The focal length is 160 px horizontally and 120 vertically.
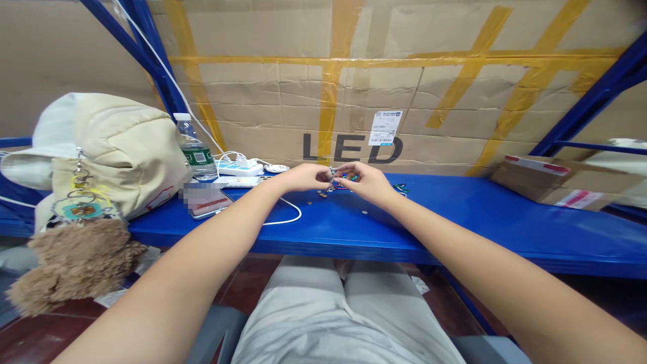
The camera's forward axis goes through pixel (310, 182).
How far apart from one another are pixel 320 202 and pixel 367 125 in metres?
0.353

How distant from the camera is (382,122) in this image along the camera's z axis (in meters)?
0.479

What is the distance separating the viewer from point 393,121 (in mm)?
474

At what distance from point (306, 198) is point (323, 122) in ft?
1.063

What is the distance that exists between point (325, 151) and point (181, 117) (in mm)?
403

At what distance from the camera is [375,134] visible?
506mm

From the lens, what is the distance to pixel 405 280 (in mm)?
433

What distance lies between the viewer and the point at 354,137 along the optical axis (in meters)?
0.518

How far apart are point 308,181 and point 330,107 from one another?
339 mm

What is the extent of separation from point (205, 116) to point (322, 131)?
1.209 feet

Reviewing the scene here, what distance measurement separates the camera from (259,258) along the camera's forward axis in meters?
0.918

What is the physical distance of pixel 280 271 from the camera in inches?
17.33

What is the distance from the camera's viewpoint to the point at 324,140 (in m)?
0.531

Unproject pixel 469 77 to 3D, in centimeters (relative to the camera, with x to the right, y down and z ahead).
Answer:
(38.8, -34.0, 39.0)

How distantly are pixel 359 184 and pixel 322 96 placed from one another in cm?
36.5

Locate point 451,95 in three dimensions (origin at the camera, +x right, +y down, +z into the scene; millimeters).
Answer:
(369, -301, 418)

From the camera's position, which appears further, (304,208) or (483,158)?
(483,158)

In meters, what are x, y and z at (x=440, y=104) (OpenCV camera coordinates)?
(0.356, -0.283, 0.436)

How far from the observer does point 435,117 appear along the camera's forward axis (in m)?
0.456
